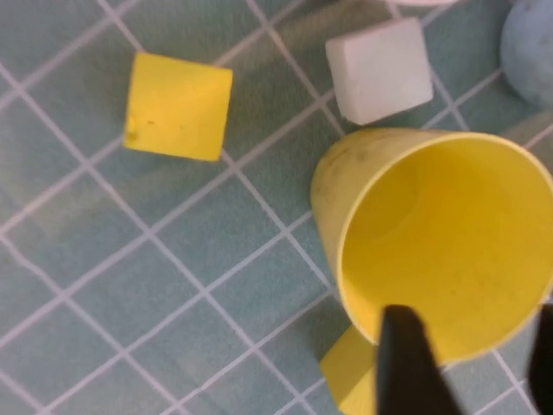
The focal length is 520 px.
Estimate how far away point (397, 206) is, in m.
0.25
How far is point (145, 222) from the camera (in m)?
0.25
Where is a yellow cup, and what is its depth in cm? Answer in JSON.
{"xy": [441, 242], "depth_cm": 22.2}
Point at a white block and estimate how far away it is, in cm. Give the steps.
Position in the image: (380, 69)
Opposite edges: (333, 86), (427, 56)
Span in the image = sqrt((427 - 333)**2 + (86 - 56)**2) = 99 px
Real span ~ 4.1 cm
Depth = focal length * real span / span in the image = 520 * 4.1 / 99 = 21.5 cm
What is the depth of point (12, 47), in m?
0.22
